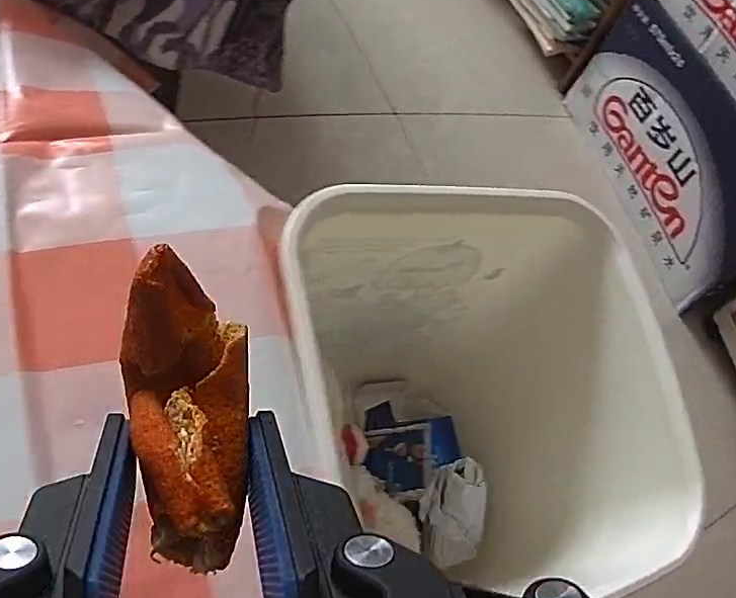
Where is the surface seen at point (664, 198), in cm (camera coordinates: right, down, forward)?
(40.8, -12.6, 76.6)

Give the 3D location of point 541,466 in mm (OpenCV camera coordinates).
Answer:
(131, 119, 432)

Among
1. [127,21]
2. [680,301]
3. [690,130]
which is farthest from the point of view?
[680,301]

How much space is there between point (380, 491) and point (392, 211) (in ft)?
0.78

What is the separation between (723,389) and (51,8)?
0.88m

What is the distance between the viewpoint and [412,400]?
54.2 cm

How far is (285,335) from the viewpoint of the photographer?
26.0cm

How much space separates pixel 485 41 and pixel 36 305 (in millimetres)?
866

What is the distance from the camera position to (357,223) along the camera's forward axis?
31.9 centimetres

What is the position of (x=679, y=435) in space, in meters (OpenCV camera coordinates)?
(0.183, 0.075, 0.320)

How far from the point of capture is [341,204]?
30.6 cm

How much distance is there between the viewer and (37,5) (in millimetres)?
365

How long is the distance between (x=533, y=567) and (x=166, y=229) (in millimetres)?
340

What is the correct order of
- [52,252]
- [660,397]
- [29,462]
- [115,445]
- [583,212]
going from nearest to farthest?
[115,445], [29,462], [52,252], [660,397], [583,212]

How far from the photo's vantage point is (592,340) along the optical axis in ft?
1.27

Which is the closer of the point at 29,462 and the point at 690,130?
the point at 29,462

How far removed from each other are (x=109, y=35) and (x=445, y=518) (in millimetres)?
459

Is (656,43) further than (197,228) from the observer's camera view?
Yes

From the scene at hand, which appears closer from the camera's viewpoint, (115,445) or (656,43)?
(115,445)

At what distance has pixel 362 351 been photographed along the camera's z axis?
47.4 centimetres

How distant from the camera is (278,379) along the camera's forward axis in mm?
249

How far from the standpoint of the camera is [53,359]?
0.709ft
